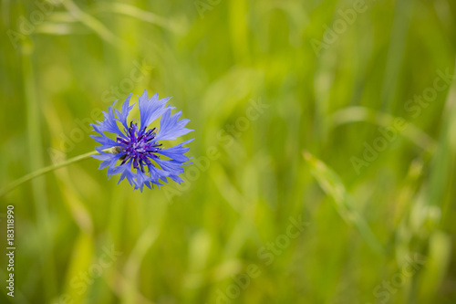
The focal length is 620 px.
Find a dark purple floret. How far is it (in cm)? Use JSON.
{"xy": [139, 146], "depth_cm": 23.9}
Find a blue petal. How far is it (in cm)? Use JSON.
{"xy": [124, 111], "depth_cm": 22.6}
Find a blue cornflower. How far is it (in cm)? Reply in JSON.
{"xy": [142, 142], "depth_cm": 24.2}
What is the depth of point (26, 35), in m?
0.305
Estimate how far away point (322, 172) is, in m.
0.310
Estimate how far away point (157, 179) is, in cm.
22.8
